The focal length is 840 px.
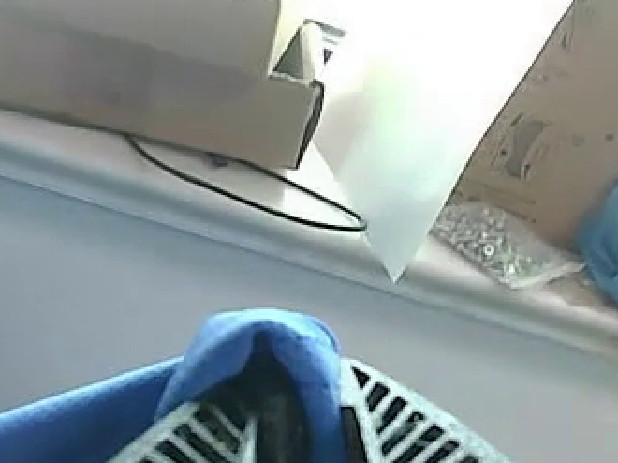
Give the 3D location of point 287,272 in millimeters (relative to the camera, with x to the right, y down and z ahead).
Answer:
(-13, 25, 505)

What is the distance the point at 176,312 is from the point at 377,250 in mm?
143

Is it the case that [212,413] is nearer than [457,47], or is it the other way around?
[212,413]

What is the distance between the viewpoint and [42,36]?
1.575 feet

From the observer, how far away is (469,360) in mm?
522

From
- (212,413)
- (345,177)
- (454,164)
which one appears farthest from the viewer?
(345,177)

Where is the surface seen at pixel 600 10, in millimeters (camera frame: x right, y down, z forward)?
(173, -131, 492)

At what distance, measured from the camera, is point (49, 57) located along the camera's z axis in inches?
19.12

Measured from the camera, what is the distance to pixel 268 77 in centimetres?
49.5

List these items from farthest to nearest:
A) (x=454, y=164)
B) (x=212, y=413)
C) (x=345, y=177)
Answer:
(x=345, y=177)
(x=454, y=164)
(x=212, y=413)

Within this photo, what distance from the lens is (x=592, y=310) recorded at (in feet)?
1.593

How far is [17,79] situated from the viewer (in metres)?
0.491

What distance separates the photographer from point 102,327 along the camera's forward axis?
0.550m

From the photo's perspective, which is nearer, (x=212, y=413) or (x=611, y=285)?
(x=212, y=413)

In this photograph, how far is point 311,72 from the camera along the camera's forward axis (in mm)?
519

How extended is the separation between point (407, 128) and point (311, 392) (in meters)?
0.370

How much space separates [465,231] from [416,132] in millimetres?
73

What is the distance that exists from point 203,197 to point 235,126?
5.3cm

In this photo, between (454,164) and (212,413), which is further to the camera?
(454,164)

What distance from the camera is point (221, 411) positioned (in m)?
0.120

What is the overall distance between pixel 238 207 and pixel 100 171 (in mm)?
78

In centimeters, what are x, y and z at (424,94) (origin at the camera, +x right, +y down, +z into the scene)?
(6.6, -7.8, 47.8)

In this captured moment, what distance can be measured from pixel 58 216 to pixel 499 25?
27.3cm
